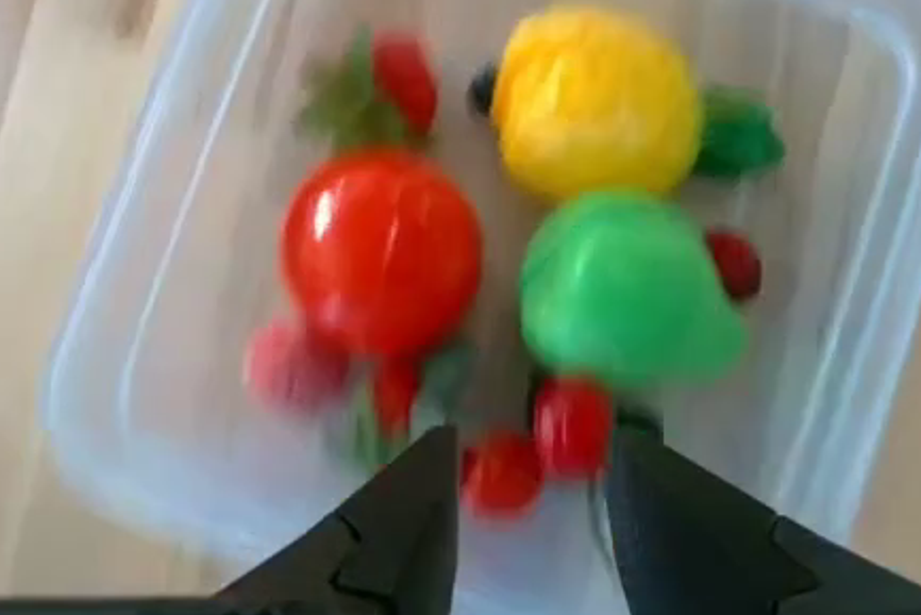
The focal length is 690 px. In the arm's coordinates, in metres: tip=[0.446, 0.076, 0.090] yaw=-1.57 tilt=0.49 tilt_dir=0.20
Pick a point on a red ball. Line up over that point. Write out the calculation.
Red ball: pixel (379, 230)
Going straight down, the gripper lands at: (551, 452)
Gap right in the picture ≈ -0.041 m
Gap up in the picture ≈ 0.054 m
Picture right, in the arm's axes = (cos(yaw), sin(yaw)) = (cos(-1.57), sin(-1.57)) = (0.001, -1.000)
Picture up, in the arm's axes = (-sin(yaw), cos(yaw)) = (1.000, 0.001)
Move = gap right × picture right + gap up × picture up = -0.041 × (0.001, -1.000) + 0.054 × (1.000, 0.001) = (0.054, 0.041) m
Target = tip + move = (0.446, 0.076) + (0.054, 0.041) = (0.500, 0.117) m
Length of the move = √(0.054² + 0.041²) = 0.068 m
Lined up to begin with (within 0.02 m)? 0.068 ≥ 0.02, so no
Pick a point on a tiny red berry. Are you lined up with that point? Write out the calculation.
Tiny red berry: pixel (503, 471)
Going straight down, the gripper lands at: (551, 452)
Gap right in the picture ≈ -0.013 m
Gap up in the picture ≈ -0.005 m
Picture right, in the arm's axes = (cos(yaw), sin(yaw)) = (cos(-1.57), sin(-1.57)) = (0.001, -1.000)
Picture up, in the arm's axes = (-sin(yaw), cos(yaw)) = (1.000, 0.001)
Move = gap right × picture right + gap up × picture up = -0.013 × (0.001, -1.000) + (-0.005) × (1.000, 0.001) = (-0.005, 0.013) m
Target = tip + move = (0.446, 0.076) + (-0.005, 0.013) = (0.441, 0.089) m
Length of the move = √((-0.005)² + 0.013²) = 0.014 m
Lined up (within 0.02 m)? 0.014 < 0.02, so yes
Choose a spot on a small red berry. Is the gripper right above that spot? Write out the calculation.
Small red berry: pixel (734, 252)
Going straight down, the gripper lands at: (551, 452)
Gap right in the picture ≈ 0.052 m
Gap up in the picture ≈ 0.054 m
Picture right, in the arm's axes = (cos(yaw), sin(yaw)) = (cos(-1.57), sin(-1.57)) = (0.001, -1.000)
Picture up, in the arm's axes = (-sin(yaw), cos(yaw)) = (1.000, 0.001)
Move = gap right × picture right + gap up × picture up = 0.052 × (0.001, -1.000) + 0.054 × (1.000, 0.001) = (0.054, -0.052) m
Target = tip + move = (0.446, 0.076) + (0.054, -0.052) = (0.500, 0.024) m
Length of the move = √(0.054² + (-0.052)²) = 0.075 m
Lined up (within 0.02 m)? 0.075 ≥ 0.02, so no
